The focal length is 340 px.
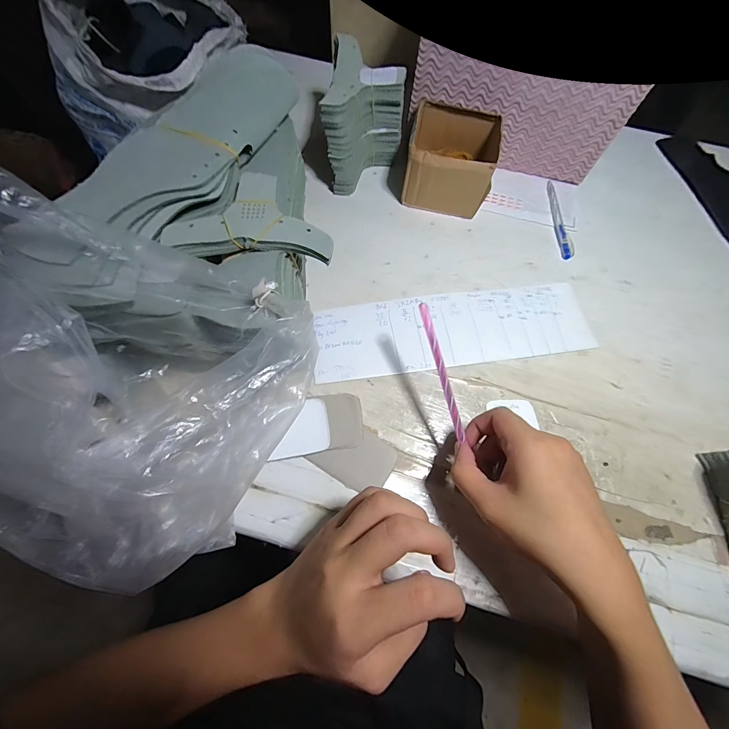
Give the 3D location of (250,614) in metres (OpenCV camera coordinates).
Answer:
(-0.079, 0.174, 0.233)

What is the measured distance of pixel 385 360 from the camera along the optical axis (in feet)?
1.198

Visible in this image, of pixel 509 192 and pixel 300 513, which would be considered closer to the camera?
pixel 300 513

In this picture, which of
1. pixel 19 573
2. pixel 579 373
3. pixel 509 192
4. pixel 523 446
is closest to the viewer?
pixel 523 446

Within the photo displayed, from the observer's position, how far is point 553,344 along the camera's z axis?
37.9cm

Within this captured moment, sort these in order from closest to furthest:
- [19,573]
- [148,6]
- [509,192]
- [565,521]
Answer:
1. [565,521]
2. [509,192]
3. [148,6]
4. [19,573]

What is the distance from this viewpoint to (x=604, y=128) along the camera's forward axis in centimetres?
41.4

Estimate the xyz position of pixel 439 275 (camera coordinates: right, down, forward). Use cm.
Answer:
(9.2, -10.9, 41.2)

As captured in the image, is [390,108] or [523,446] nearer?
[523,446]

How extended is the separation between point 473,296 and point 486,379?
0.103 meters

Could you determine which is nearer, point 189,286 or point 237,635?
point 237,635

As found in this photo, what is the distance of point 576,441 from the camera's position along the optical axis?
1.123 feet

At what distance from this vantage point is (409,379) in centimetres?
36.0

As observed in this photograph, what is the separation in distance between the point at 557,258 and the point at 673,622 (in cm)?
38.4

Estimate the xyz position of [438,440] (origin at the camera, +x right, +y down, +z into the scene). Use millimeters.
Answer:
(74, 76, 335)

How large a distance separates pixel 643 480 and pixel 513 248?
0.296 meters

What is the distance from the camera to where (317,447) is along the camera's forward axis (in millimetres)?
322

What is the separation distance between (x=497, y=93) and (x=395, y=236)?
20.6cm

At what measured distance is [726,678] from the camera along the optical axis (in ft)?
0.909

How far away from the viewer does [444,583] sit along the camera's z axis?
183 mm

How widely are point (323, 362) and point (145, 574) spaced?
22.5 cm

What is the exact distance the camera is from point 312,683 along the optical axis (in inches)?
13.01

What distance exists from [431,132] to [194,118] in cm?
31.0
